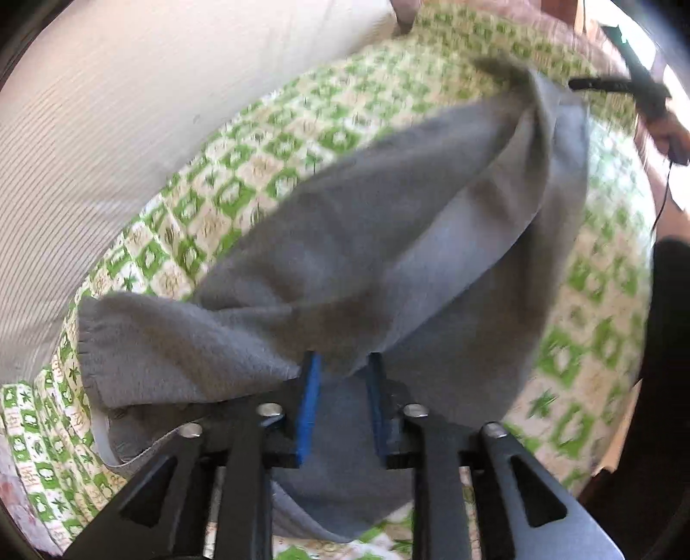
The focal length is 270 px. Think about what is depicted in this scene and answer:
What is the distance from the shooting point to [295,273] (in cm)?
16.1

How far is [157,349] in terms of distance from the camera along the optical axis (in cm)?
13.1

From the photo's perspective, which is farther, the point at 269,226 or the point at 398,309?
the point at 269,226

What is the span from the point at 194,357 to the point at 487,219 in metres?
0.208

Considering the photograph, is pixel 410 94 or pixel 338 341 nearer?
pixel 338 341

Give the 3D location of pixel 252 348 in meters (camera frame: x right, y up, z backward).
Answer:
(-0.051, -0.033, -0.140)

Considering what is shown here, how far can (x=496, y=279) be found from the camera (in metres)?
0.159

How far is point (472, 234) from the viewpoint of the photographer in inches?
6.12

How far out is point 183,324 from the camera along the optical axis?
13.5 cm

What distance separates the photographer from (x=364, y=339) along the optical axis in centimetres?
14.1

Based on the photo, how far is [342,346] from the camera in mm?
142

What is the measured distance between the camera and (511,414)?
0.153 metres

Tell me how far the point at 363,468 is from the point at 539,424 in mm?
145

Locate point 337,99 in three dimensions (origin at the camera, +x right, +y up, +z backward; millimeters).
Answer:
(-8, 252, -286)

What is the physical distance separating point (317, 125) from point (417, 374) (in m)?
0.284

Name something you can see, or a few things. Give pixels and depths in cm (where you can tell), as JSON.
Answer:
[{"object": "grey pants", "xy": [388, 241], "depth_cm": 16.6}, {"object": "green-patterned sheet", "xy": [276, 142]}, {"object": "white striped pillow", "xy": [108, 107]}]

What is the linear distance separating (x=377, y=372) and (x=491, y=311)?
0.104 metres

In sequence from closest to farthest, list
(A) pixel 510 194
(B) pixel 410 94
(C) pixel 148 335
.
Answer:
(C) pixel 148 335 < (A) pixel 510 194 < (B) pixel 410 94
